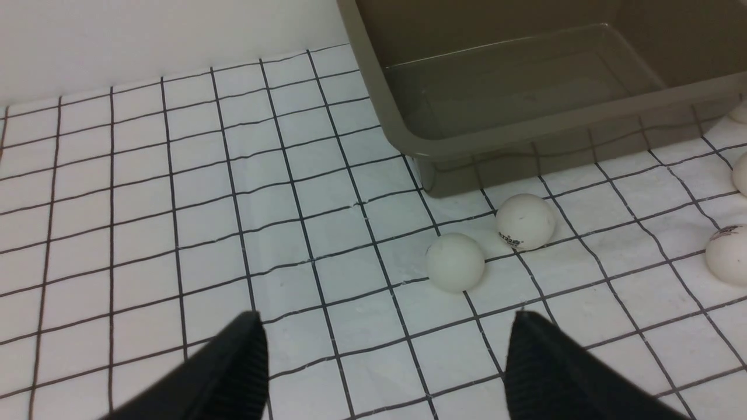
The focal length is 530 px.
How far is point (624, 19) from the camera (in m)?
0.517
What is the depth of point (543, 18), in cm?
51.8
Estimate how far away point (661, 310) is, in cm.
35.3
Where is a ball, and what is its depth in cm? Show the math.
Pixel: (455, 257)
Endpoints: (425, 263), (484, 263)
Apparent span = 484 - 425 = 59 px
Physical span ≈ 3.9 cm
Distance = focal length · physical span / apparent span = 530 · 3.9 / 59 = 35.0 cm
